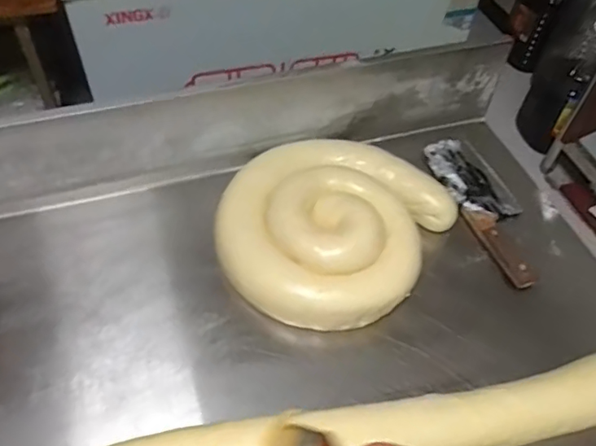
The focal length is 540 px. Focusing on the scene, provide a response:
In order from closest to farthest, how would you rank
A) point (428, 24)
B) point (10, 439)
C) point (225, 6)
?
point (10, 439), point (225, 6), point (428, 24)

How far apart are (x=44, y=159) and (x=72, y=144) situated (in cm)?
4.4

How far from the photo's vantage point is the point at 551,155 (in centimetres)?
190.0

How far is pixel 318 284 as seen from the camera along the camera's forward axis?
0.643m

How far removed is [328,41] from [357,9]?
10.5 cm

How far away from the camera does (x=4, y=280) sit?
0.681 metres

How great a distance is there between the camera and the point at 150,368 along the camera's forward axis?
61.8 cm

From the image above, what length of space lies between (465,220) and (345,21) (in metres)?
0.815

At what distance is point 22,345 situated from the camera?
2.084 feet

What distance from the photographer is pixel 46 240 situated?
0.718m

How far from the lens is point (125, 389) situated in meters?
0.603

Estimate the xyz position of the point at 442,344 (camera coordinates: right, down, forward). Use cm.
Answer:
(17.1, 14.4, 63.5)

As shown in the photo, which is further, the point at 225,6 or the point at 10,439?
the point at 225,6

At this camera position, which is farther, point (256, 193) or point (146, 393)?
point (256, 193)

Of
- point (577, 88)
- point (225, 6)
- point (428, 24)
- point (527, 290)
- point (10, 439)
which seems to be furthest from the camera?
point (577, 88)

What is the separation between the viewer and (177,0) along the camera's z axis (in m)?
1.251

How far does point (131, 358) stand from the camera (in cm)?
62.4

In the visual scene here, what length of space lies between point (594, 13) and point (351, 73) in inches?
68.41

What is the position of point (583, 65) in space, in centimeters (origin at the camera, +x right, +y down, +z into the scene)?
(95.7, -52.8, 179.8)

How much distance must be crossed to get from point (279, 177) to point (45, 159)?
0.303 meters

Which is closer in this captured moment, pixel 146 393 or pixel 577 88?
pixel 146 393

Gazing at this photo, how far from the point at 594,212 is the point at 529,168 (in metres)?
0.276

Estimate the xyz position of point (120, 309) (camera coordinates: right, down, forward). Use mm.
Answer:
(-220, 108, 665)
